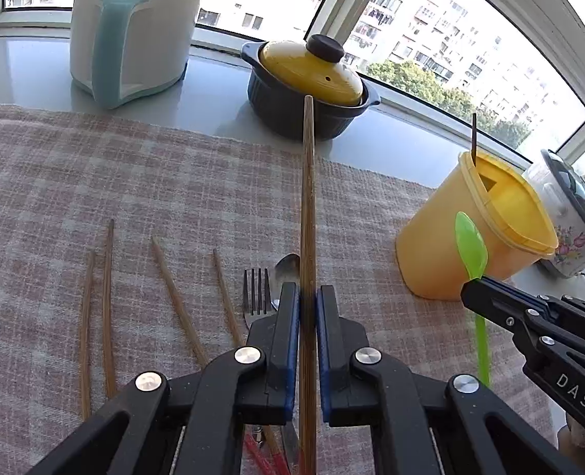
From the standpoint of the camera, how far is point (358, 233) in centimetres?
34.9

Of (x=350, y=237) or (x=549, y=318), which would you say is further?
(x=350, y=237)

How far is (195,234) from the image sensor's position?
0.896 feet

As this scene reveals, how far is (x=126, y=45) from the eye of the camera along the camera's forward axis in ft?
0.80

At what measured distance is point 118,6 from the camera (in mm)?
204

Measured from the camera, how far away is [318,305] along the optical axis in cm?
11.1

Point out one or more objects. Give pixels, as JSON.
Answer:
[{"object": "checked cloth", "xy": [21, 207]}, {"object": "red-tipped wooden chopstick", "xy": [307, 218]}]

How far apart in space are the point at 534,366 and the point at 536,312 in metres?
0.04

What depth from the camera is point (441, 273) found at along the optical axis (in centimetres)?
29.0

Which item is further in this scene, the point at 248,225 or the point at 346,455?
the point at 248,225

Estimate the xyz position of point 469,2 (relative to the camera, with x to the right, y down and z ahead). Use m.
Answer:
(0.333, -0.438, 0.405)

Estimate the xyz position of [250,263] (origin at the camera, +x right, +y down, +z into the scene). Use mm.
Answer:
(-37, 23, 279)

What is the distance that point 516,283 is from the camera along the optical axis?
430 mm

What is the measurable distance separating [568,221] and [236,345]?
577 millimetres

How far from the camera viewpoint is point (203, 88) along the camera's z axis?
39.3 centimetres

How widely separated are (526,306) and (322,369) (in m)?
0.13

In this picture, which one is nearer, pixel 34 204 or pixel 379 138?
pixel 34 204

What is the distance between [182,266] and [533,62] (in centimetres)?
82.8
